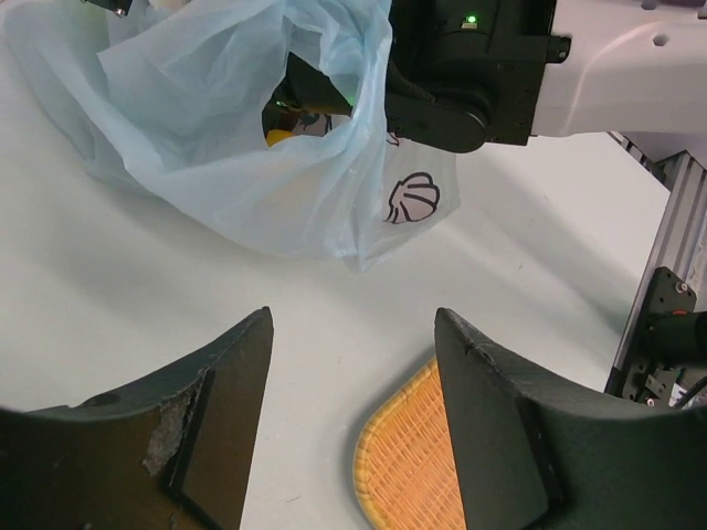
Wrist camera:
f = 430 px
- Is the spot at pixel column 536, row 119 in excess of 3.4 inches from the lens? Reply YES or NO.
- YES
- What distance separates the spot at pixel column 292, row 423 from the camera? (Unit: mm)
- about 366 millimeters
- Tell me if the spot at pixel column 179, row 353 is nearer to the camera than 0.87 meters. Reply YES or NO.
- YES
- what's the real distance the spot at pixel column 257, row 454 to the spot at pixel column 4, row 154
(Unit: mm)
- about 312 millimeters
